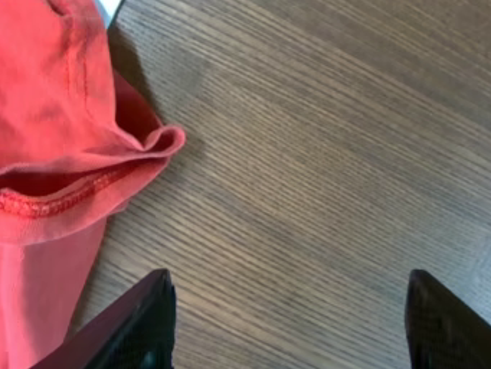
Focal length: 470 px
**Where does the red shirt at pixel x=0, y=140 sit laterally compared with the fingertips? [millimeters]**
113mm left.

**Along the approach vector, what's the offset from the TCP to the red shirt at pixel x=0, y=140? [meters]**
Around 0.088m.

